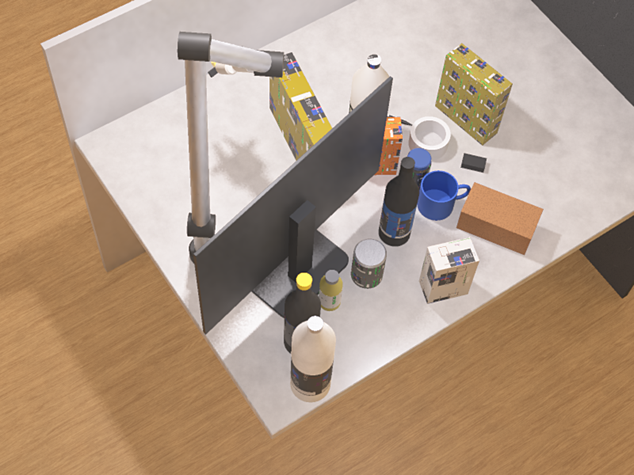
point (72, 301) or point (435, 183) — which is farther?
point (72, 301)

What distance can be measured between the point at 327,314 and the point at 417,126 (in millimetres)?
538

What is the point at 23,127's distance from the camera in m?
3.552

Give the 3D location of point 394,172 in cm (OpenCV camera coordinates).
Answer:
(18.6, -15.8, 268.3)

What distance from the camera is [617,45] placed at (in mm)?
2754

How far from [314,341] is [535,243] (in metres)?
0.707

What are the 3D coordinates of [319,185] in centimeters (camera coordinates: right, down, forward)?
(0.6, -10.9, 233.3)

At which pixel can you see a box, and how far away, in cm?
[296, 108], 253.8 cm

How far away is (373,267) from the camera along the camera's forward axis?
2.448 m

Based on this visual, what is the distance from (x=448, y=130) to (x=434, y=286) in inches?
17.78

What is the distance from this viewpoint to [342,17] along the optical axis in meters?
2.928

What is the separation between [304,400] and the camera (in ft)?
7.869

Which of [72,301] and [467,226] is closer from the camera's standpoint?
[467,226]

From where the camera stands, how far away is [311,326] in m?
2.148

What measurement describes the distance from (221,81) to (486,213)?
760 millimetres

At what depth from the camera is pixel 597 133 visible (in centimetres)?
277.6

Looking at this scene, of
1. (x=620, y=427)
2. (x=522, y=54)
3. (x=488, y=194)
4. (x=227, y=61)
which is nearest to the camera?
(x=227, y=61)

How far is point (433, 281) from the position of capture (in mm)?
2430
